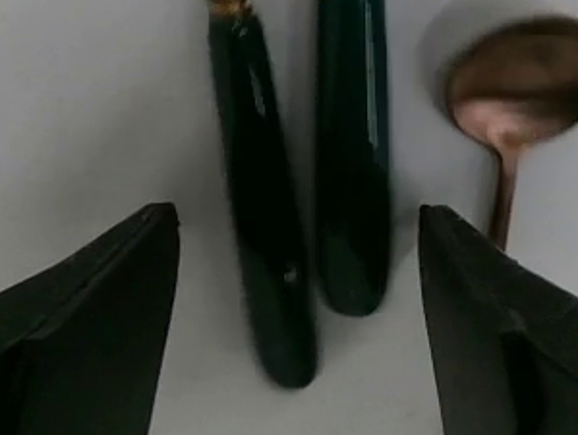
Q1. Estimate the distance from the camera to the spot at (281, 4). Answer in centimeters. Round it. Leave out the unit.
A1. 13

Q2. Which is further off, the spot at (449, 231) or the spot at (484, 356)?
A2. spot at (449, 231)

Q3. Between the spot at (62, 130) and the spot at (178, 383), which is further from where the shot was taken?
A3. spot at (178, 383)

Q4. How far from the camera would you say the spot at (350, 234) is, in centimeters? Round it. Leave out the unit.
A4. 15

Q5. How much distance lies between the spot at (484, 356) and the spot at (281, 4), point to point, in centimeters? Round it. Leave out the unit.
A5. 7

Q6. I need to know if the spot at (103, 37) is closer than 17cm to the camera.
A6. Yes.

